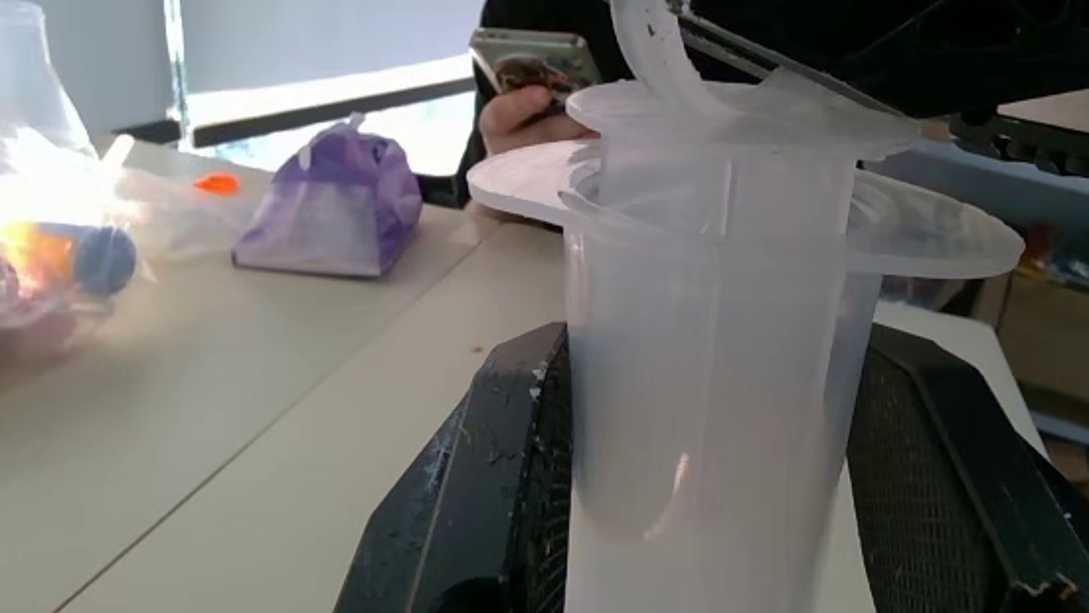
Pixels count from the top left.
Q1. Distance of the phone from the lens? [cm]
A1. About 50.8 centimeters

Q2. the purple pouch broader than 5 centimeters
True or false?
A2. True

